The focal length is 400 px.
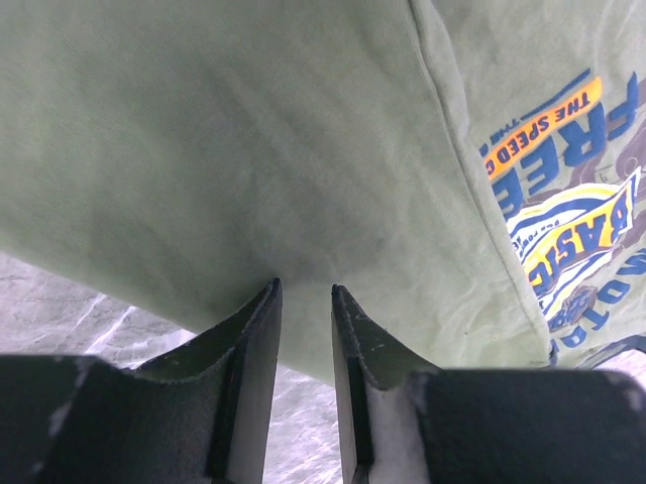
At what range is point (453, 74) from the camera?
129 mm

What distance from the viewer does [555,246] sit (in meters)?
0.216

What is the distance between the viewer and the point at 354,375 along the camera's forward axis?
0.069 m

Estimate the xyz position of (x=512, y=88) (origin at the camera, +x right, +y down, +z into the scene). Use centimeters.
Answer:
(7.0, -5.8, 14.4)

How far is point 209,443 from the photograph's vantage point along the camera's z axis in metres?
0.063

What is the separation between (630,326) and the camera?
12.29 inches

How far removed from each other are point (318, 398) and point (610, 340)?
0.245 meters

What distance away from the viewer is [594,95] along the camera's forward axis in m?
0.160

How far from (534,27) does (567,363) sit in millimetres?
262

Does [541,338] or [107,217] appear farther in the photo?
[541,338]

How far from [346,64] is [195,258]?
7.8 centimetres

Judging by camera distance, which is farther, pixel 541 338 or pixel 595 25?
pixel 541 338

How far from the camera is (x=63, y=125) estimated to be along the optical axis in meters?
0.097

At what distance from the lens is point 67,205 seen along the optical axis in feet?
0.353

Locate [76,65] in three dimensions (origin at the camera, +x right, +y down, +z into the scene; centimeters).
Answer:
(-5.6, -4.1, 9.0)

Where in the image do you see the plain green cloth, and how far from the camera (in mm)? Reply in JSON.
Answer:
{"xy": [252, 131], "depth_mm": 116}

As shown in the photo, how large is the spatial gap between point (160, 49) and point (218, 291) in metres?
0.082

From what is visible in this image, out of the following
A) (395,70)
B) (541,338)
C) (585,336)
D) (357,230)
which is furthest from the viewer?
(585,336)
